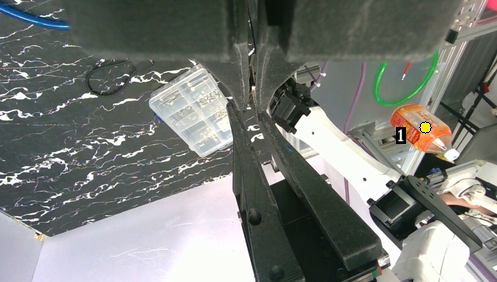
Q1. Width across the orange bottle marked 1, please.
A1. Approximately 10.6 cm.

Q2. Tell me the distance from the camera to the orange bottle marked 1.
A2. Its depth is about 70.6 cm.

